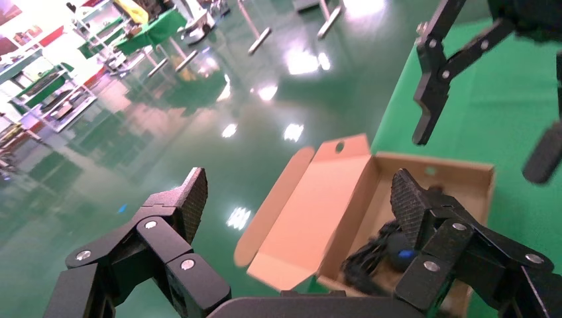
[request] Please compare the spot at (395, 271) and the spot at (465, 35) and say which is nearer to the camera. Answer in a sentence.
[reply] The spot at (395, 271) is nearer the lens.
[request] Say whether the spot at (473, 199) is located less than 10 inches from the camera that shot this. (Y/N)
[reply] N
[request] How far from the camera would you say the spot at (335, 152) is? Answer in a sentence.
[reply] I'd say 24.7 inches.
